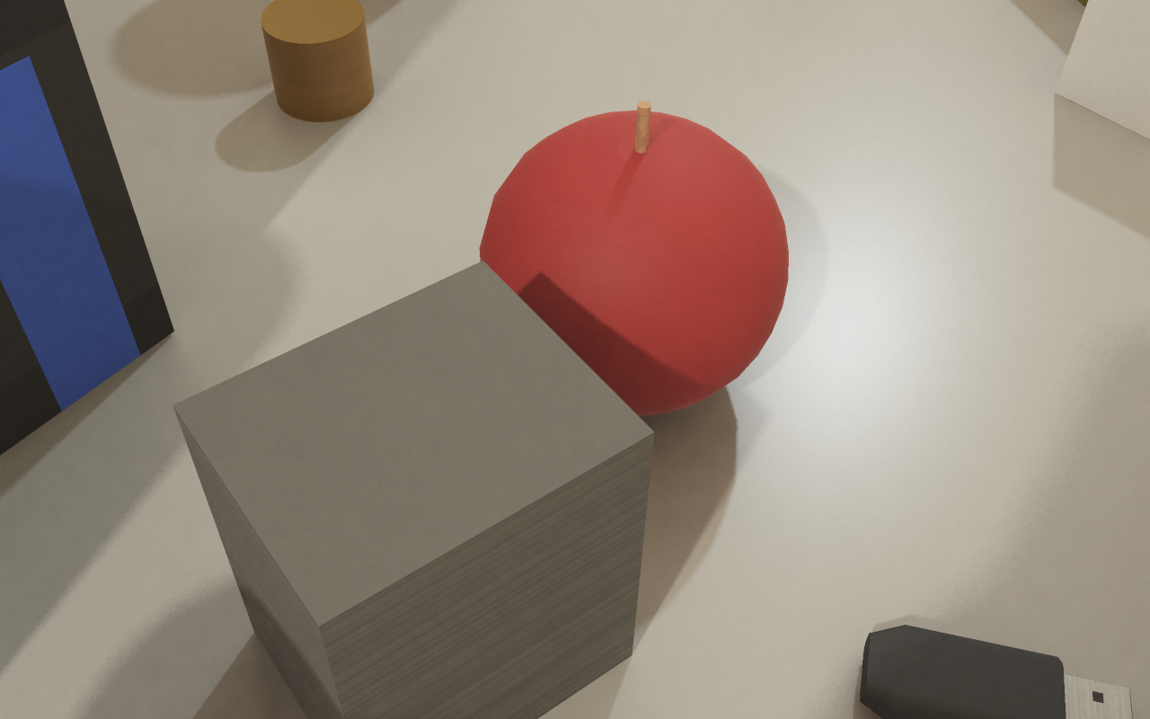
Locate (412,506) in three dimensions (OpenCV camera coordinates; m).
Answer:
(-0.022, 0.020, 0.160)

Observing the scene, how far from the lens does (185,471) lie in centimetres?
24.4

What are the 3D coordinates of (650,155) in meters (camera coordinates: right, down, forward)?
(0.014, -0.038, 0.223)

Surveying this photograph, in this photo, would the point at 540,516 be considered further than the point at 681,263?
No

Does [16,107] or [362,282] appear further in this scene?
[362,282]

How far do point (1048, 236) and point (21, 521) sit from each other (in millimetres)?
247

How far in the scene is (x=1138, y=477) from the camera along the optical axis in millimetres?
247

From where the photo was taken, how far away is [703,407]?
10.16 inches

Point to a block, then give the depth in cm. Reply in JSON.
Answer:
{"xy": [429, 509], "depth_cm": 16.0}

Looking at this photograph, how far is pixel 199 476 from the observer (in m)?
0.183

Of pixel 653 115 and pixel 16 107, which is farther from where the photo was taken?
pixel 653 115

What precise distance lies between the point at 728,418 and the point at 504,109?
0.125m

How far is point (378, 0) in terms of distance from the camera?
0.371 meters

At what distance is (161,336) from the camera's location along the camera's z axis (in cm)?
26.8

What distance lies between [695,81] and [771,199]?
0.399ft

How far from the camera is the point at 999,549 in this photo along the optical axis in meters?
0.234

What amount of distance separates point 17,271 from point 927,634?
0.184m

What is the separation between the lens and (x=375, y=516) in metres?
0.159
